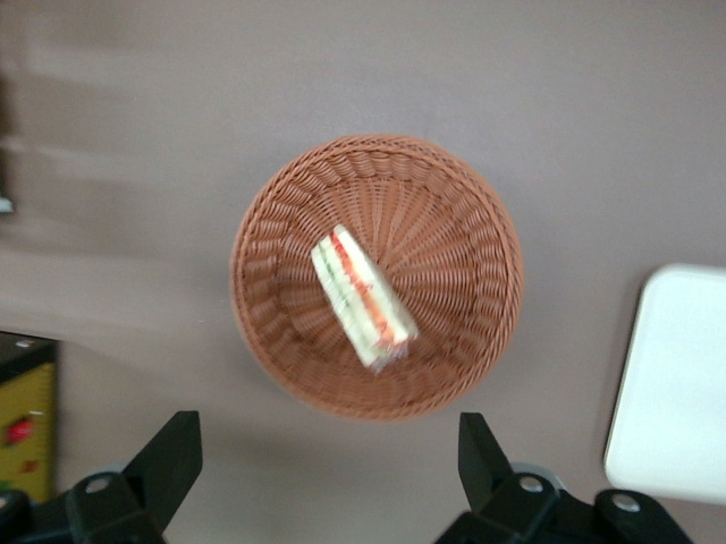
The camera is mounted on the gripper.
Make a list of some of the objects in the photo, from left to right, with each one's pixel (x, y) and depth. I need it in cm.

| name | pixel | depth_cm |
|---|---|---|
| yellow black box | [28, 365] | 48.0 |
| wrapped sandwich | [369, 312] | 39.5 |
| brown wicker basket | [444, 239] | 46.9 |
| white plastic tray | [667, 438] | 50.8 |

